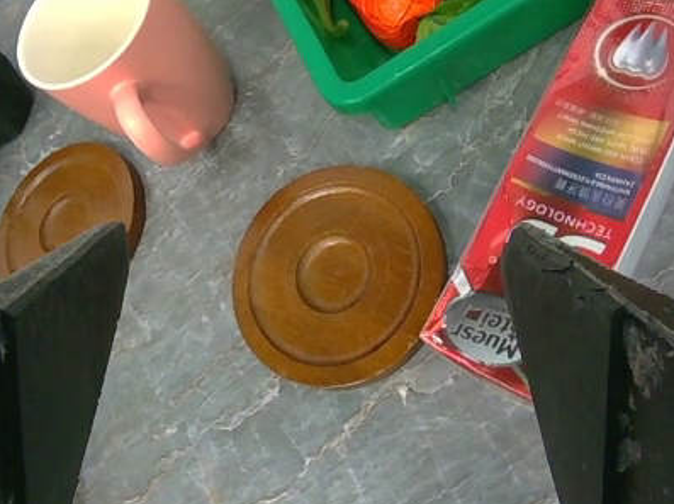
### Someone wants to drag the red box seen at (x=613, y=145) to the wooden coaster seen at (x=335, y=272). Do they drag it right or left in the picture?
Left.

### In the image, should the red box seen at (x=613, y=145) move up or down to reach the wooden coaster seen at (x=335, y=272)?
Down.

